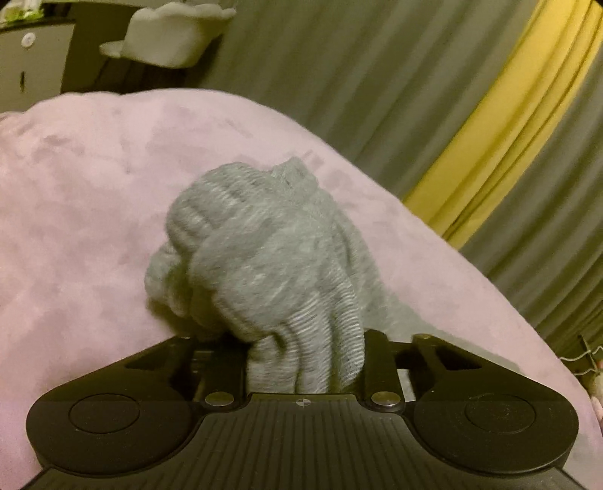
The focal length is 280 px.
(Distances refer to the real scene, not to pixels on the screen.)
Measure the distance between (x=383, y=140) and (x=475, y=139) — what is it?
37.5cm

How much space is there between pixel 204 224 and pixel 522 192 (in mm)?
1215

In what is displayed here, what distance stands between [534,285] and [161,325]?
1.42 meters

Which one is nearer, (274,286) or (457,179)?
(274,286)

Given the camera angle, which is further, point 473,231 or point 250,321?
point 473,231

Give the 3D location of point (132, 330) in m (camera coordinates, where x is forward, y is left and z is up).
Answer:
(0.113, 0.081, -0.038)

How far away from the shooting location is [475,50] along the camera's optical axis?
2.317ft

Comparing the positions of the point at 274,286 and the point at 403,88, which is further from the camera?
the point at 403,88

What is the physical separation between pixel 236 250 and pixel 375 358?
0.178 feet

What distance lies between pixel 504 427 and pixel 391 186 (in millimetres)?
1153

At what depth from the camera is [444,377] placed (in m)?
0.07

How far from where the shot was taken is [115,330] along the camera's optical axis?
10.7 centimetres

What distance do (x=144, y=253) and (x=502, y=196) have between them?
116.2 cm

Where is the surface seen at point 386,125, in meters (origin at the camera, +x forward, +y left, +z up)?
(1.009, -0.334, 0.498)

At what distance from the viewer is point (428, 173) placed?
98.9 cm

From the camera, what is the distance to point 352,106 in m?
1.03

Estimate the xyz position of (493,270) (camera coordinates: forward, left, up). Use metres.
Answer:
(1.036, -0.838, -0.085)

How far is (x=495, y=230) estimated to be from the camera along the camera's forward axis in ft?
3.19

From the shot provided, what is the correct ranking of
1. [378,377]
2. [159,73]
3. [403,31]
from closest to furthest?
[378,377]
[403,31]
[159,73]

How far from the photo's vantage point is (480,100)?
79.0 cm

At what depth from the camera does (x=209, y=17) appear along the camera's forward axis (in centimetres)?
86.0

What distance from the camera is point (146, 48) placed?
837 millimetres

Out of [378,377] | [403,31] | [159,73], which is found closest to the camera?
[378,377]
